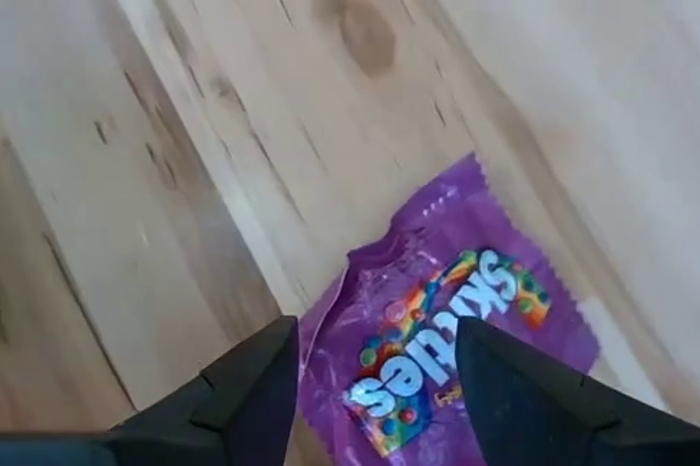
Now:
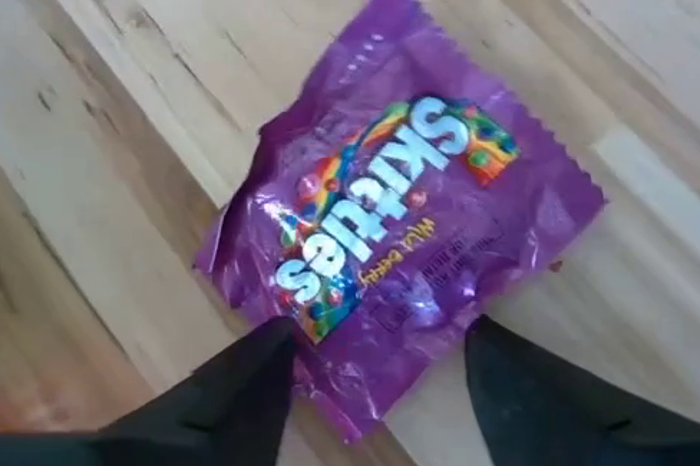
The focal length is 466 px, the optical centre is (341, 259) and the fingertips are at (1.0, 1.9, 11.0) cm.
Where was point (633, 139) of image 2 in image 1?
[602, 308]
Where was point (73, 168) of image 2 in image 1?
[120, 206]
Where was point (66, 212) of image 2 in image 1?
[100, 249]
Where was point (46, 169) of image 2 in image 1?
[87, 199]
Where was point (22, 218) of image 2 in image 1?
[41, 239]
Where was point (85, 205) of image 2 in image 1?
[123, 244]
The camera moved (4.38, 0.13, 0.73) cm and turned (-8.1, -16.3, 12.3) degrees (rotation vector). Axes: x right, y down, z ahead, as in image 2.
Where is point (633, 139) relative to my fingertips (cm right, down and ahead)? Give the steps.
In image 1: (602, 308)
Lens distortion: small
With the camera's turn undone = (602, 308) rotated by (8.1, 16.3, -12.3) degrees = (815, 158)
Disparity in x = 815 − 633 = 182 px
Pixels from centre = 815 − 341 = 474 px
Depth = (focal length × move right − pixels from centre × move ahead) ÷ disparity = (466 × 4.38 − 474 × 0.73) ÷ 182 = (2041.08 − 346.02) ÷ 182 = 1695.06 ÷ 182 = 9.3 cm
Right of the camera = (x − centre x) × depth ÷ focal length = (633 − 341) × 9.3 ÷ 466 = 5.8 cm
Down from the camera = (y − centre y) × depth ÷ focal length = (139 − 259) × 9.3 ÷ 466 = -2.4 cm
Offset = (right, down, depth) − fingertips = (5.8, -2.4, 9.3) − (1.0, 1.9, 11.0) = (4.8, -4.3, -1.7) cm
Between the fingers? no
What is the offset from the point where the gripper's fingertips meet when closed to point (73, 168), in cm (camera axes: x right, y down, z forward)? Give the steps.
In image 1: (120, 206)
Lens distortion: small
With the camera's turn undone = (120, 206) rotated by (8.1, 16.3, -12.3) degrees = (251, 178)
Disparity in x = 251 − 73 = 178 px
Pixels from centre = 251 − 341 = -90 px
Depth = (focal length × move right − pixels from centre × move ahead) ÷ disparity = (466 × 4.38 − (-90) × 0.73) ÷ 178 = (2041.08 − (-65.7)) ÷ 178 = 2106.78 ÷ 178 = 11.8 cm
Right of the camera = (x − centre x) × depth ÷ focal length = (73 − 341) × 11.8 ÷ 466 = -6.8 cm
Down from the camera = (y − centre y) × depth ÷ focal length = (168 − 259) × 11.8 ÷ 466 = -2.3 cm
Offset = (right, down, depth) − fingertips = (-6.8, -2.3, 11.8) − (1.0, 1.9, 11.0) = (-7.8, -4.2, 0.8) cm
Between the fingers? no
